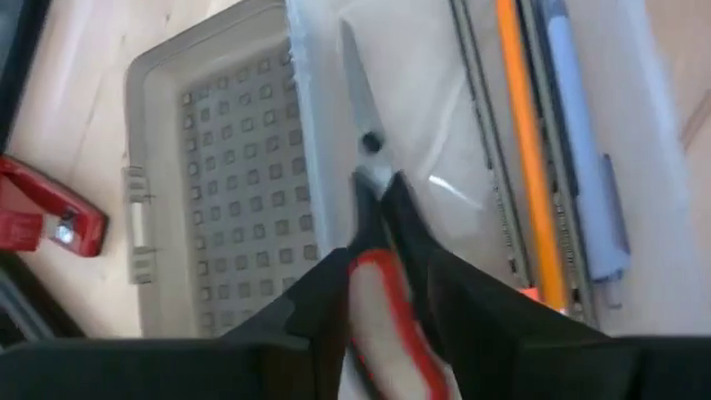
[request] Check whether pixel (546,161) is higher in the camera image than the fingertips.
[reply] Yes.
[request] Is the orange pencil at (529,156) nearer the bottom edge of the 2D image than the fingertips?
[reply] No.
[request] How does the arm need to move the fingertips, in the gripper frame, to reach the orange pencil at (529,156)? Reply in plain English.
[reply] 62mm to the right, 22mm up and 53mm forward to reach the orange pencil at (529,156).
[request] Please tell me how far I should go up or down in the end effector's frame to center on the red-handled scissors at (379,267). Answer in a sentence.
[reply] Go 39mm down.
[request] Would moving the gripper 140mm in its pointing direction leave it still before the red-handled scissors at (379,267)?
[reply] no
